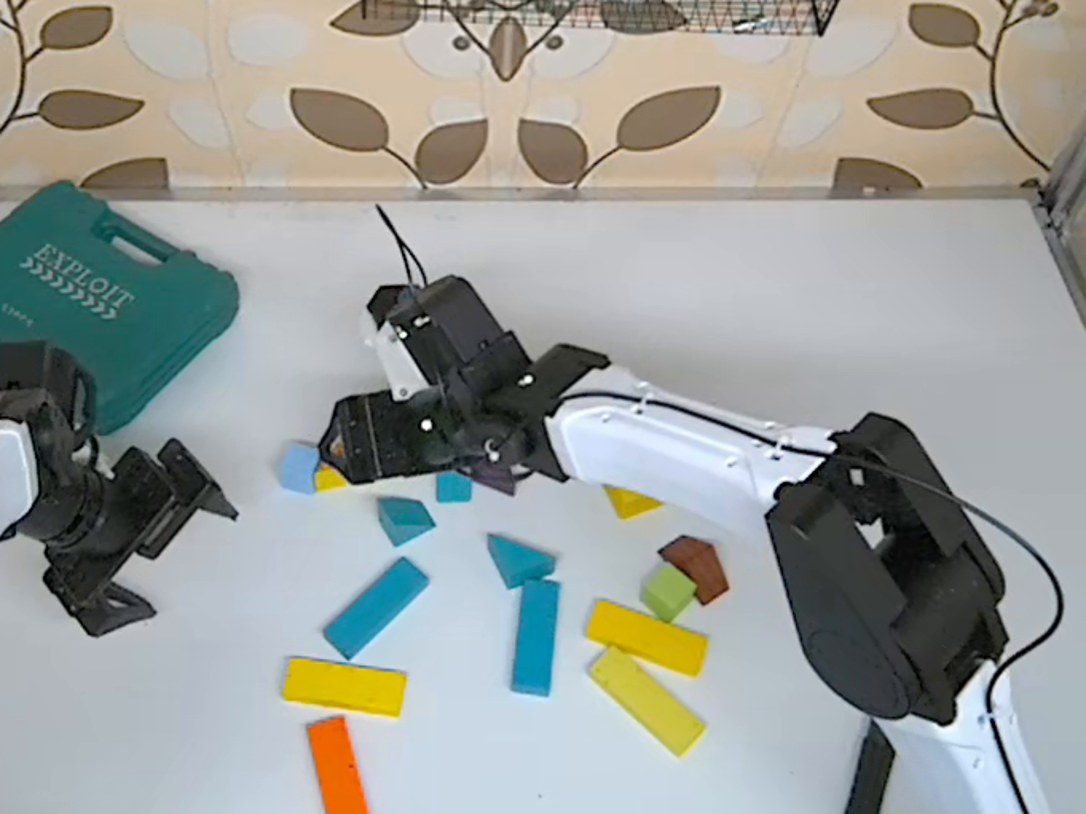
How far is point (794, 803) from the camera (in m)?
0.845
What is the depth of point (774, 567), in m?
0.574
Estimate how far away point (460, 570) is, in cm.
95.7
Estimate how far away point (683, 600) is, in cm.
92.6
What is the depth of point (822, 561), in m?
0.555
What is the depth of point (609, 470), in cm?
69.1
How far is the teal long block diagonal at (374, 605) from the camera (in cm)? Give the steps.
True span ≈ 9.6 cm
Edge pixels: (331, 648), (417, 562)
Span in the image = sqrt((417 - 331)^2 + (648 - 562)^2) = 122 px
Focal length ≈ 1170 px
Distance from the camera = focal length * true span / span in the image = 1170 * 9.6 / 122 = 92.1 cm
